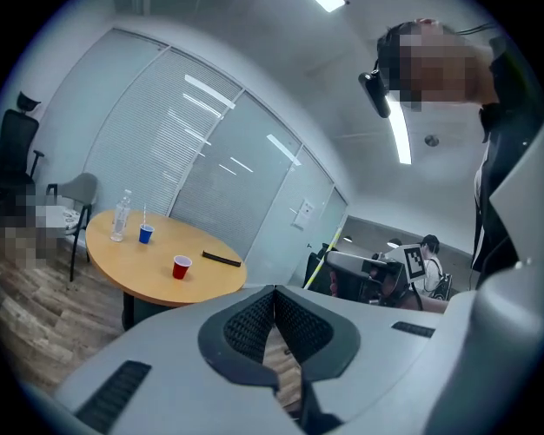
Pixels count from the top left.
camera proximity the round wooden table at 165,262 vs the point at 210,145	round wooden table at 165,262
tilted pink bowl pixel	not in frame
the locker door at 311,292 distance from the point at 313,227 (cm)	not found
